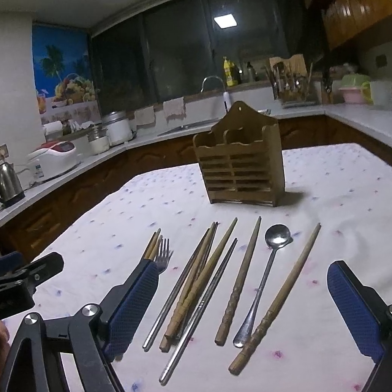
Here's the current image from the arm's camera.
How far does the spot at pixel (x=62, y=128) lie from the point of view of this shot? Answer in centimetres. Around 173.7 cm.
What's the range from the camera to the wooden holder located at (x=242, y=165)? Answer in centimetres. Roughly 39.0 cm from the viewpoint.
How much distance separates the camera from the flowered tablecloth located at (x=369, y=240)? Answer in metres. 0.225 m or so.
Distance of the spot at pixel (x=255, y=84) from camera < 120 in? Yep.
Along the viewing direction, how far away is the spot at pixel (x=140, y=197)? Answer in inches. The depth is 24.2 in.
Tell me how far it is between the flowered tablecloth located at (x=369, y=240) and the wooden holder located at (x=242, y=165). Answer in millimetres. Close to 238 mm.
